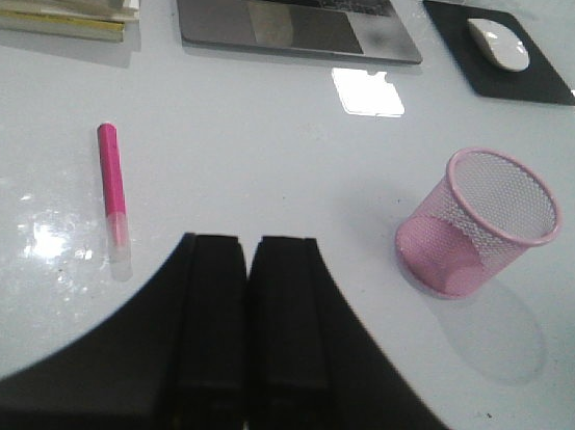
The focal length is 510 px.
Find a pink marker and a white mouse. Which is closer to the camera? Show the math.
Pink marker: pixel (109, 154), depth ~ 42.0 cm
White mouse: pixel (500, 45), depth ~ 68.0 cm
Depths: 42.0 < 68.0
Closer to the camera: pink marker
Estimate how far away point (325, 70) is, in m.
0.591
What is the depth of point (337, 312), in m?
0.090
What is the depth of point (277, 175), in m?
0.470
